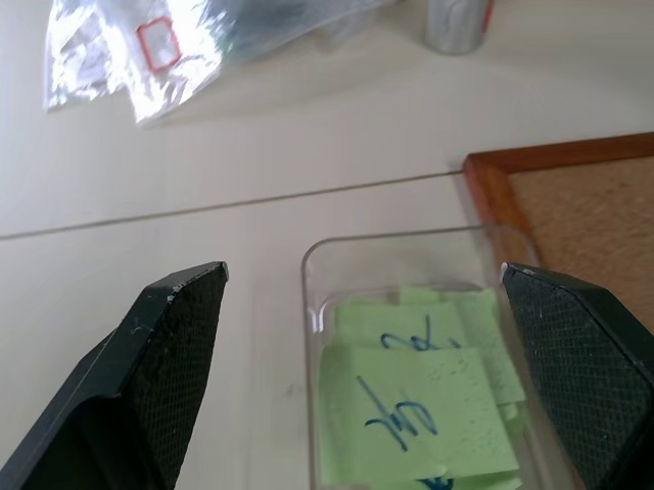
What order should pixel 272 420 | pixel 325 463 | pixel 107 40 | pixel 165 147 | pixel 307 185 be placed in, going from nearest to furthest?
pixel 325 463 → pixel 272 420 → pixel 307 185 → pixel 165 147 → pixel 107 40

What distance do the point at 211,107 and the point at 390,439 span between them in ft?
0.907

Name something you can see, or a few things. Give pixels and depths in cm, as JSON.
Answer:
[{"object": "green note", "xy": [421, 419], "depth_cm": 17.2}]

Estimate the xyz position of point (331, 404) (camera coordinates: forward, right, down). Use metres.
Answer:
(0.178, 0.003, 0.069)

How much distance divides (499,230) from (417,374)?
0.105 meters

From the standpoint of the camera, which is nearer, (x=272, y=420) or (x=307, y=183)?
(x=272, y=420)

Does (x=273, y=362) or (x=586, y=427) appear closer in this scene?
(x=586, y=427)

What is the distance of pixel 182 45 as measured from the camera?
327mm

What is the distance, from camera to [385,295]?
21.8 cm

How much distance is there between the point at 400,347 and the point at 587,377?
0.121 metres

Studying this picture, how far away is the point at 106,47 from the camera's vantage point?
39.2 centimetres

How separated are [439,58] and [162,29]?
23.4 cm

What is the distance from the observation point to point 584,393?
0.237 ft

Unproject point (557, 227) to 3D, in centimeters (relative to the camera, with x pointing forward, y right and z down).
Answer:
(23.1, 13.4, -1.2)

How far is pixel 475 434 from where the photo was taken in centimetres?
17.1

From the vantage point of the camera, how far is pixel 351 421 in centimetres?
17.3

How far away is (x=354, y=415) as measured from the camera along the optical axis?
0.570 feet

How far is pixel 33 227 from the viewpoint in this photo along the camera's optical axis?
0.276 metres
